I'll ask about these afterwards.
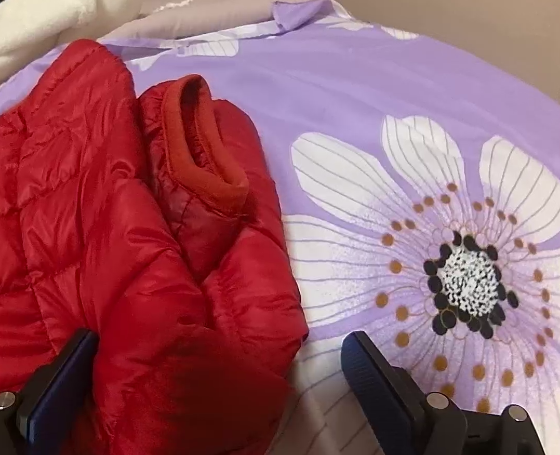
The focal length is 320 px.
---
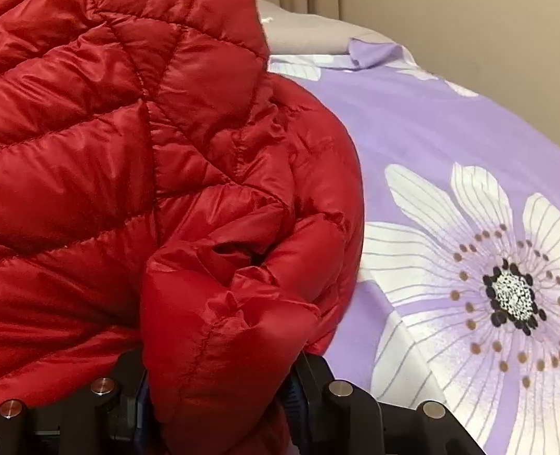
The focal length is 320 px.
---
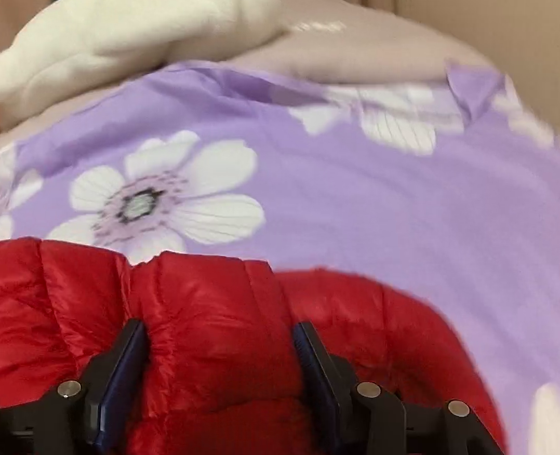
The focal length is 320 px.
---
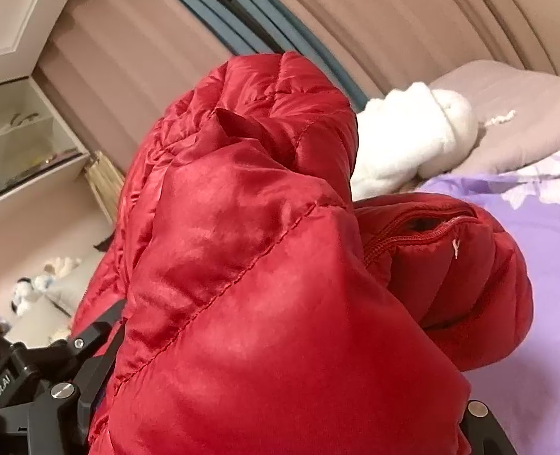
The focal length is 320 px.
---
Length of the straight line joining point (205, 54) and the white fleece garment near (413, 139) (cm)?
113.3 centimeters
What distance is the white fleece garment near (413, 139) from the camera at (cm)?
57.9 centimeters
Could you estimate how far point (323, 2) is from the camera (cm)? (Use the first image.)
44.6 centimeters
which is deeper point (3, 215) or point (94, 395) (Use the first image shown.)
point (3, 215)
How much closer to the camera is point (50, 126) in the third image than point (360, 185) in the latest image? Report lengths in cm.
33.0 centimeters
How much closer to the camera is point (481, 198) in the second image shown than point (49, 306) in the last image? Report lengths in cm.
95.4 centimeters
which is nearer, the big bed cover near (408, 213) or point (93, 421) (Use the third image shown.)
point (93, 421)
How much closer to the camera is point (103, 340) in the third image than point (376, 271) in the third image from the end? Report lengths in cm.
5.4 centimeters
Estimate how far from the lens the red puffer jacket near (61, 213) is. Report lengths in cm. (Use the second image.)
7.5 centimeters
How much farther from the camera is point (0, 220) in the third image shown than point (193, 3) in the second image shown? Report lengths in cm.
21.0 centimeters
